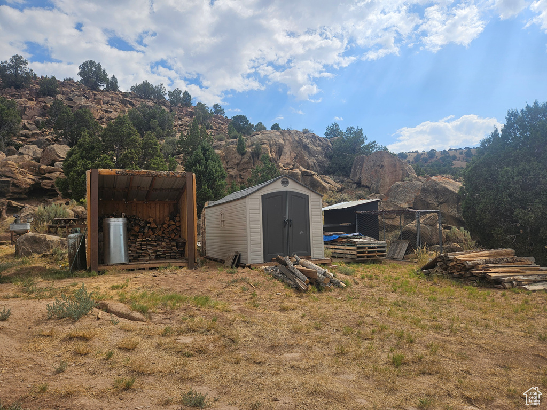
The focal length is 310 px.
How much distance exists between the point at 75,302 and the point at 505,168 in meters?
16.6

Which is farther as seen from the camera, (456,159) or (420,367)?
(456,159)

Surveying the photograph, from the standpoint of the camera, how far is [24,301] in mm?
5148

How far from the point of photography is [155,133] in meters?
37.6

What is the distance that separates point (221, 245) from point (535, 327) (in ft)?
32.5

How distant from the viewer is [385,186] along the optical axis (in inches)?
1373

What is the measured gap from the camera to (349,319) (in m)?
5.57

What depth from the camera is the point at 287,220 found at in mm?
10945

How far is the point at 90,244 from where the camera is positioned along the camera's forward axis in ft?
28.2

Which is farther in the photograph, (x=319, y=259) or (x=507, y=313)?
(x=319, y=259)

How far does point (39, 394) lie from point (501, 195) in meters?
16.7

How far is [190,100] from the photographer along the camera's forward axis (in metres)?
61.7

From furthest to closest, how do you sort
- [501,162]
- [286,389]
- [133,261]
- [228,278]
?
[501,162], [133,261], [228,278], [286,389]

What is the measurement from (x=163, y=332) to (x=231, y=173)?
31733mm

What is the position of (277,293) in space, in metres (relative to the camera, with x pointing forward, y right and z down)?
(7.32, 0.09, 2.07)

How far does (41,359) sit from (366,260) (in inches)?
481

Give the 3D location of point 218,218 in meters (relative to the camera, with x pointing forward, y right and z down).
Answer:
(13.12, -2.32, 0.55)

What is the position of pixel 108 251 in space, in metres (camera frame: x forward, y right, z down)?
(9.62, -5.08, 1.44)

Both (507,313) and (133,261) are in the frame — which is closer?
(507,313)

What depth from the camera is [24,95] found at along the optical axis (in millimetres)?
46469

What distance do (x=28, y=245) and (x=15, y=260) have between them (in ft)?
3.45

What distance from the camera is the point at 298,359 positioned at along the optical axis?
379 centimetres

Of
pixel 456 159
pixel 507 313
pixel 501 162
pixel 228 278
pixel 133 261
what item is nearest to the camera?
pixel 507 313
